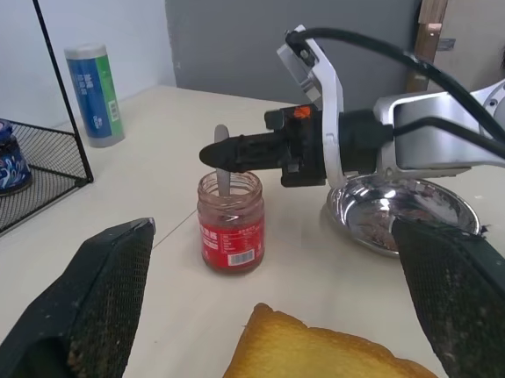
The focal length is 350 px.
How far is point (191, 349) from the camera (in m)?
0.246
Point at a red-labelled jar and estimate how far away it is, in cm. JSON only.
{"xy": [232, 219], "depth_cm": 27.5}
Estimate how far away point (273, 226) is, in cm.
36.4
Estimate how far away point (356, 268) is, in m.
0.313
